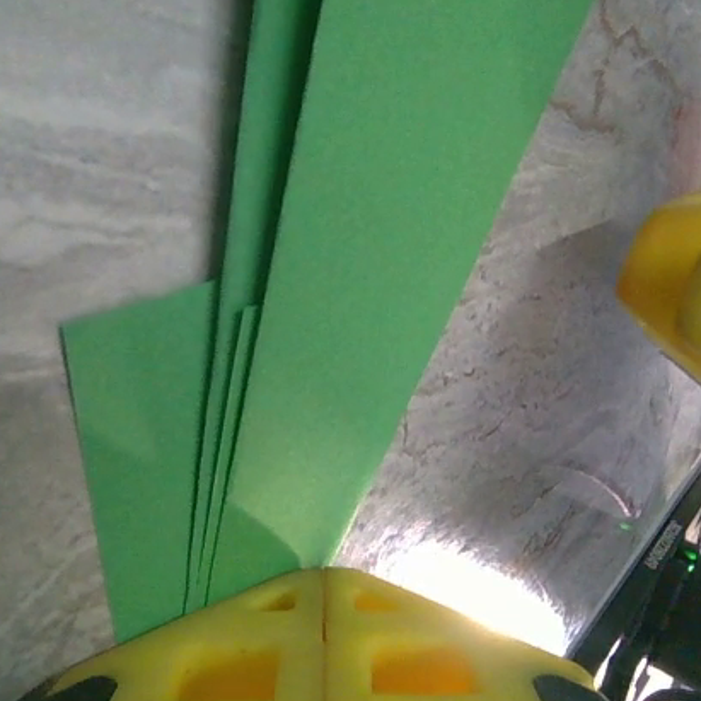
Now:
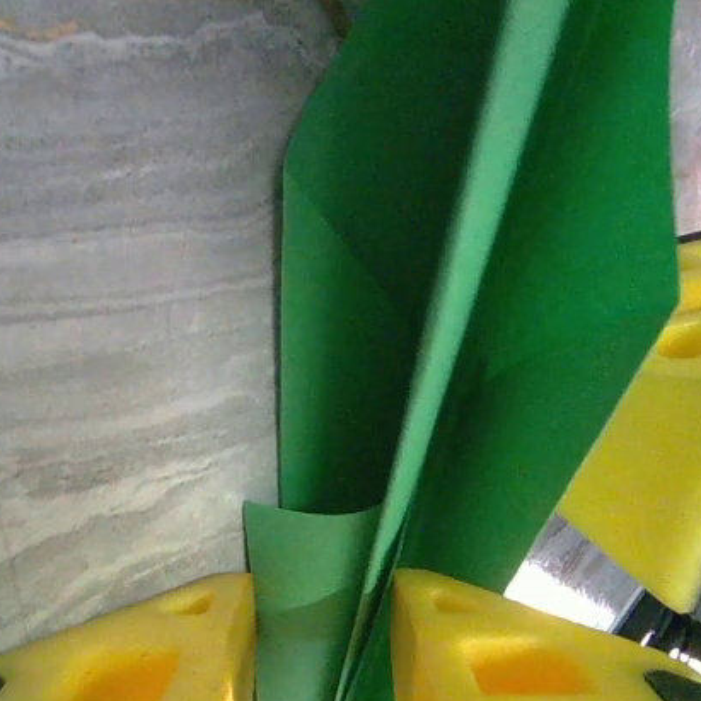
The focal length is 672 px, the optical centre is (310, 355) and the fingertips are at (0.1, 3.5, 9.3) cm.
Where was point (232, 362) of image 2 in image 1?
[174, 76]
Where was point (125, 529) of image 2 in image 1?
out of view
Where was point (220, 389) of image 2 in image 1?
[154, 113]
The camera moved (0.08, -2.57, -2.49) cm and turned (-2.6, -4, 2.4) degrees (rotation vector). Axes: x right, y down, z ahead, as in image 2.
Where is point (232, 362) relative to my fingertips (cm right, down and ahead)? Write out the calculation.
Match in image 1: (174, 76)
Lens distortion: small
With the camera's turn undone = (174, 76) rotated by (2.6, 4, -2.4) degrees = (208, 48)
Disparity in y = 48 - 362 = -314 px
Pixels from centre = 48 - 355 = -307 px
Depth = (focal length × move down - pixels from centre × move ahead) / disparity = (672 × (-2.57) - (-307) × (-2.49)) / (-314) = (-1727.04 - 764.43) / (-314) = -2491.47 / (-314) = 7.9 cm
Right of the camera = (x - centre x) × depth / focal length = (232 - 310) × 7.9 / 672 = -0.9 cm
Down from the camera = (y - centre y) × depth / focal length = (362 - 355) × 7.9 / 672 = 0.1 cm
Offset = (right, down, depth) - fingertips = (-0.9, 0.1, 7.9) - (0.1, 3.5, 9.3) = (-1.0, -3.4, -1.4) cm
Between the fingers? no
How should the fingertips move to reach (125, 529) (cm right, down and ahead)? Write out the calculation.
Match in image 1: out of view, so can't triangulate
Depth by eye ≈ 7.5 cm
Right of the camera = (x - centre x) × depth / focal length = (125 - 310) × 7.5 / 672 = -2.1 cm
Down from the camera = (y - centre y) × depth / focal length = (529 - 355) × 7.5 / 672 = 1.9 cm
Offset = (right, down, depth) - fingertips = (-2.1, 1.9, 7.5) - (0.1, 3.5, 9.3) = (-2.2, -1.6, -1.8) cm
Between the fingers? no
